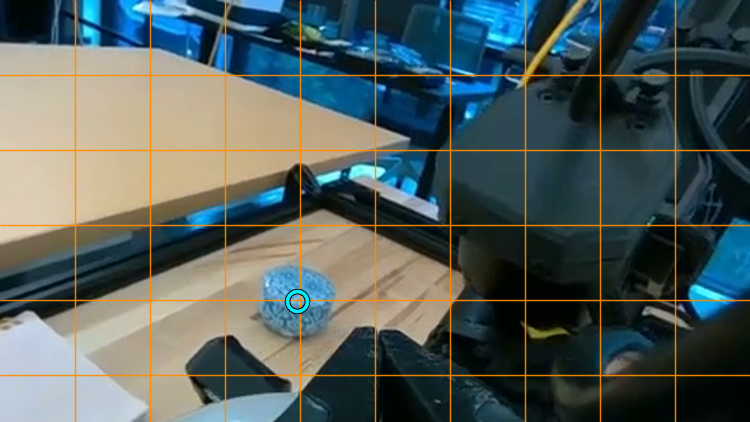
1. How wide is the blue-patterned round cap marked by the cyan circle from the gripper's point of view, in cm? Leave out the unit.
6.1
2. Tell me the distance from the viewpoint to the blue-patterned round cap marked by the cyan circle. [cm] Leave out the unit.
42.3
